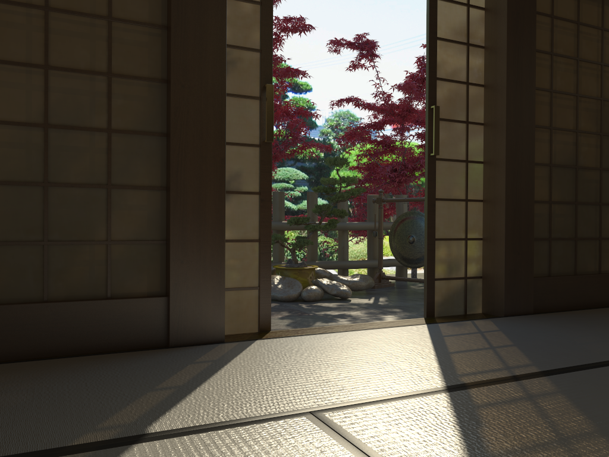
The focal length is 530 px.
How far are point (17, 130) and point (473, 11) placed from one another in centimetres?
277

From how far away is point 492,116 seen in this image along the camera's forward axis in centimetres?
336

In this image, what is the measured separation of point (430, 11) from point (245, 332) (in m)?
2.22

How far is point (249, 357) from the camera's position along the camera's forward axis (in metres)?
2.20

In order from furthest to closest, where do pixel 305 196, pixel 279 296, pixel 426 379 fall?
pixel 305 196 → pixel 279 296 → pixel 426 379

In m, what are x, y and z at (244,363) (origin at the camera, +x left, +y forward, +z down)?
(0.24, 2.11, 0.54)

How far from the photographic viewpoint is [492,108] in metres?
3.36

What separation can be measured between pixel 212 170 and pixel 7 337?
1.11m

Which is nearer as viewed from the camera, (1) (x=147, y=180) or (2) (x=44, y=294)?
(2) (x=44, y=294)

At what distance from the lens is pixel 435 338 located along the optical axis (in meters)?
2.59

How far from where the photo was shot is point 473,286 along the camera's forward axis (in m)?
3.42

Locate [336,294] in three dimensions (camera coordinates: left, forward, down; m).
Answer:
(-0.28, 4.62, 0.58)

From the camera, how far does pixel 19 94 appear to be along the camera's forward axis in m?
2.21

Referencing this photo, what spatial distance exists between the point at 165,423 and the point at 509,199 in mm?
2561

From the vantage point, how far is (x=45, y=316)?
2.22 meters

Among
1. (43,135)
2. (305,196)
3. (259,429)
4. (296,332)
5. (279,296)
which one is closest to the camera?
(259,429)

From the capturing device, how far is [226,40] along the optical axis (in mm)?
2493

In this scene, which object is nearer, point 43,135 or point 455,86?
point 43,135

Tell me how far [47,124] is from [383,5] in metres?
8.85

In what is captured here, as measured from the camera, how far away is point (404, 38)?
9.90 meters

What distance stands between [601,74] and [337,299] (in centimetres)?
269

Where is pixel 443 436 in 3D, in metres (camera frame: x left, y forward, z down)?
(-0.37, 1.39, 0.55)

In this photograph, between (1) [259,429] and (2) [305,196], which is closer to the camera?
(1) [259,429]
